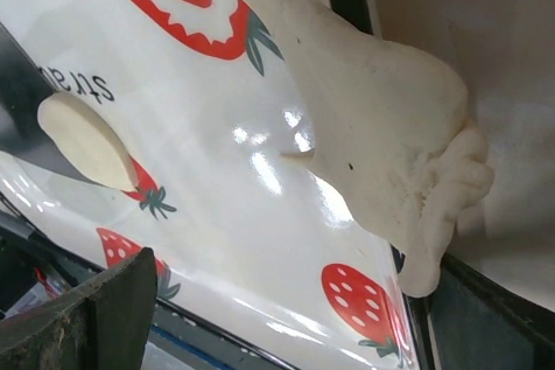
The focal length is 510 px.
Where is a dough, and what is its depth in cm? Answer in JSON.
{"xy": [79, 131], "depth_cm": 22.0}
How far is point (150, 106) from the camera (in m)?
0.178
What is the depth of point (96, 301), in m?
0.103
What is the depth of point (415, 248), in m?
0.106
